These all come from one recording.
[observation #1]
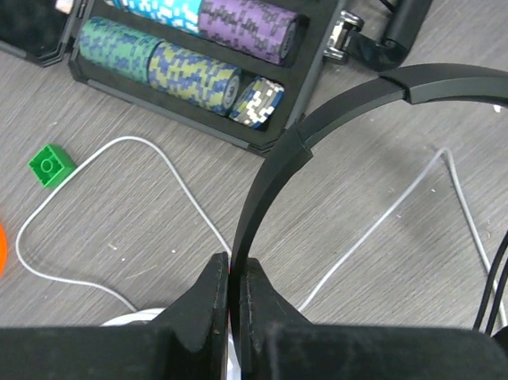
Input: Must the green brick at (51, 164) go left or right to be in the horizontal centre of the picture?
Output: right
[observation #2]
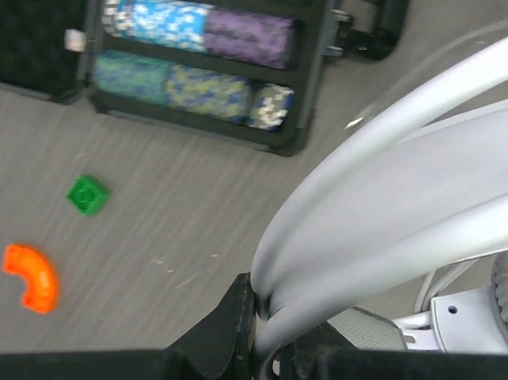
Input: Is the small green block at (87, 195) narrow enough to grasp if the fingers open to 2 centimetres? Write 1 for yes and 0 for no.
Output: 0
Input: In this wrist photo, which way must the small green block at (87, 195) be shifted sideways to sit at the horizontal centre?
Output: right
